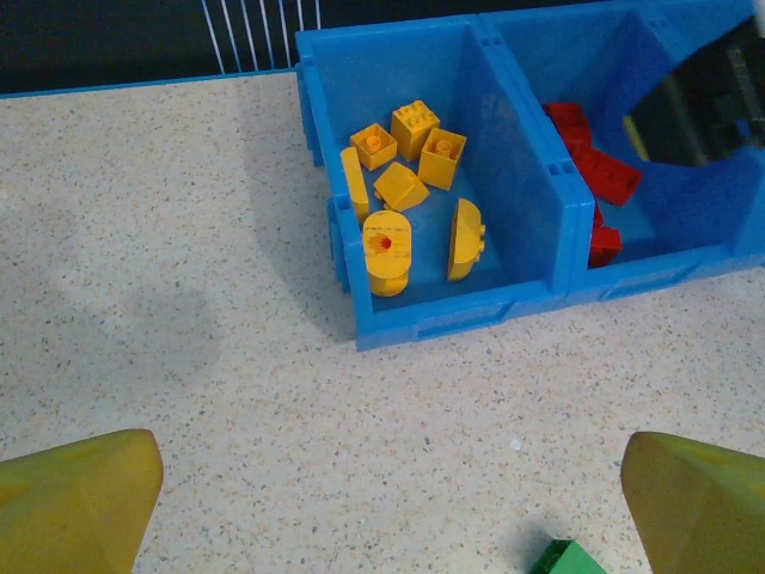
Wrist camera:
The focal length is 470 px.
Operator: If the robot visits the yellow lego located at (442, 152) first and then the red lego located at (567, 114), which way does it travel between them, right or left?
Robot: right
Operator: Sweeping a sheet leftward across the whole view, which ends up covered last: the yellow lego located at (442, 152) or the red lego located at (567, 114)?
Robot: the yellow lego
